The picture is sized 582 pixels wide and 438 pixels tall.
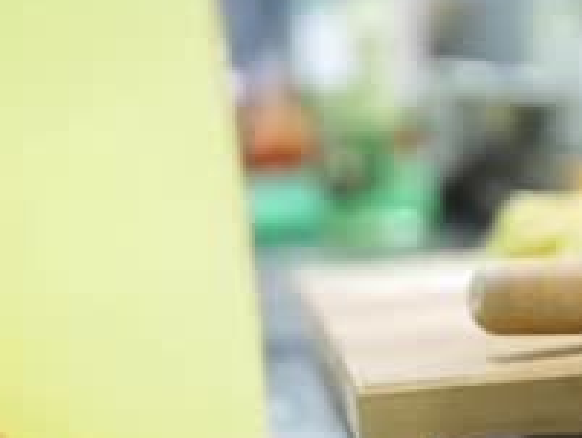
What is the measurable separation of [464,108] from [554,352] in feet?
5.58

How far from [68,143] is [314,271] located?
0.61 meters

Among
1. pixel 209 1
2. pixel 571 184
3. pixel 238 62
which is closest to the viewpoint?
pixel 209 1

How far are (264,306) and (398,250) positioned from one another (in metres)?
0.36

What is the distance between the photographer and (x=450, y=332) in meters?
0.87

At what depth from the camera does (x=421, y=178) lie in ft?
7.86

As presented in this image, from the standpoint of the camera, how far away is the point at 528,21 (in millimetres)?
2691

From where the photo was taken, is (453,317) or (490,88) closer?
(453,317)

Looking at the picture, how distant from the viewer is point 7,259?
0.66 metres

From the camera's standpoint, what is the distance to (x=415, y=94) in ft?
7.85

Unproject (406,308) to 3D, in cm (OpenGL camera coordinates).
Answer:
(6, -5, -98)

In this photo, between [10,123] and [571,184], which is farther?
[571,184]

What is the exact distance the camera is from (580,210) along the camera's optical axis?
1023 millimetres

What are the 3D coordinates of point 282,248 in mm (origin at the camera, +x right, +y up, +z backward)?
(-10, -35, -2303)

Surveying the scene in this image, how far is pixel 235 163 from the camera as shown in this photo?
635 millimetres

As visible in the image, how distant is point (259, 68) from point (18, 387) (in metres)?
2.62

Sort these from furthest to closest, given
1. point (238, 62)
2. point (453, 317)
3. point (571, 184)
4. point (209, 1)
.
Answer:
point (238, 62), point (571, 184), point (453, 317), point (209, 1)

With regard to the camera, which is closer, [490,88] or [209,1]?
[209,1]

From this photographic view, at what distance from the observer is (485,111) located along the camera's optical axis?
238 centimetres

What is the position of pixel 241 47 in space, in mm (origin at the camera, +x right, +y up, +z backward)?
(-85, 293, -3350)

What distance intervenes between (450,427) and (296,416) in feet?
0.91

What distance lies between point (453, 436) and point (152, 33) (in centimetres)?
20

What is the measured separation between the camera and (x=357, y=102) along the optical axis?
7.62ft
